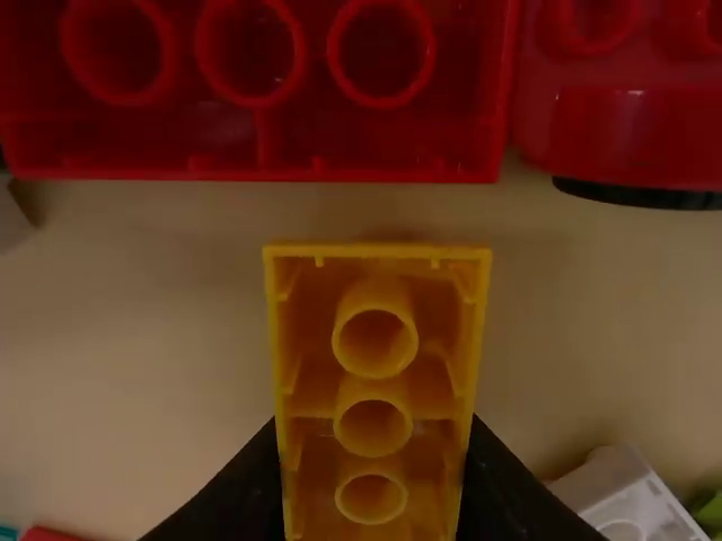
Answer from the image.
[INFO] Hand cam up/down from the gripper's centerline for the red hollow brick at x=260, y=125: up
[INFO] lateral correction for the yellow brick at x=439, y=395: right
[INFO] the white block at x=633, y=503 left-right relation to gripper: right
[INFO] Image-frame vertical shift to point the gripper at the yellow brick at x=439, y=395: up
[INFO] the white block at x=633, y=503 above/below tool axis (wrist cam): 1.6 centimetres down
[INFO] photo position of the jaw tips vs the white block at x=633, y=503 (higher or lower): higher
